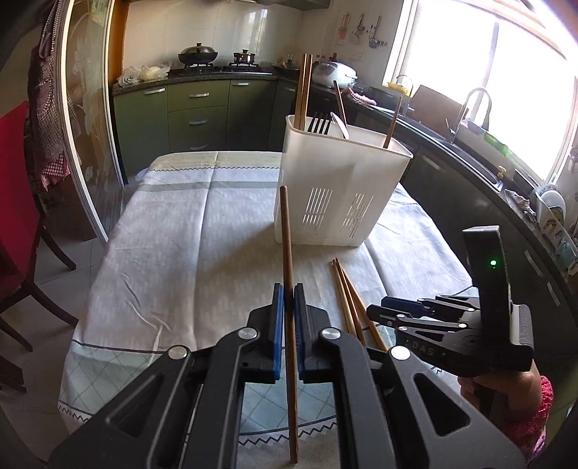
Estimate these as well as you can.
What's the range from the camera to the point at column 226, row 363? 0.063 meters
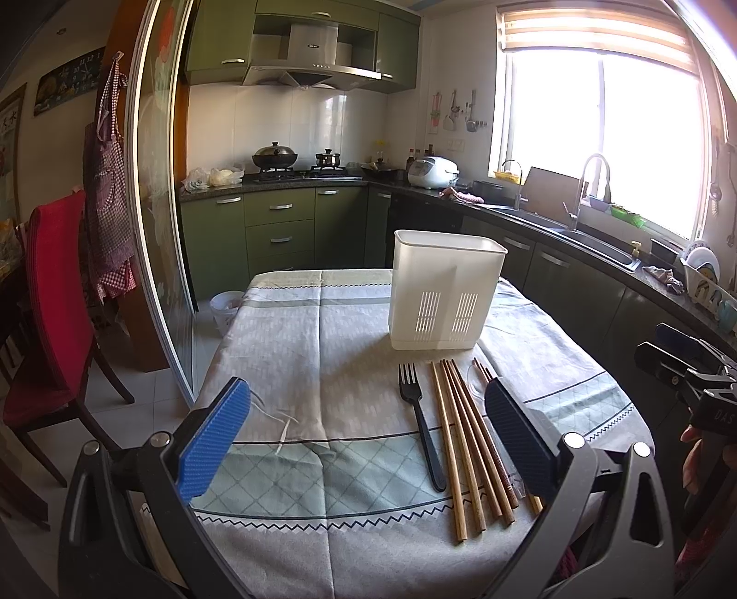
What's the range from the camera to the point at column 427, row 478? 0.225 meters
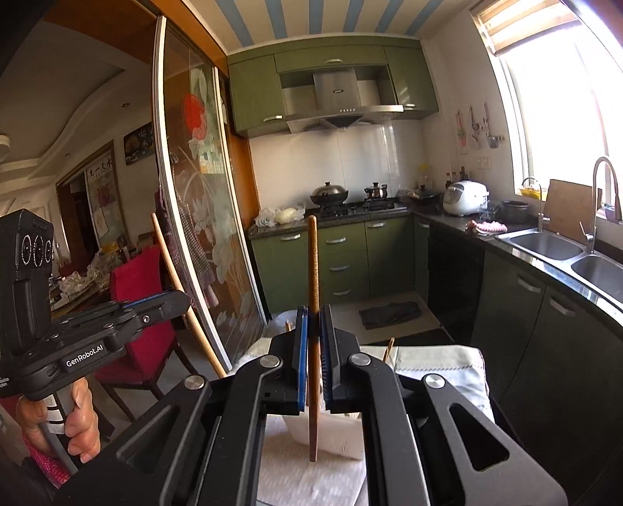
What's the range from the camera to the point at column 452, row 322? 1.267 meters
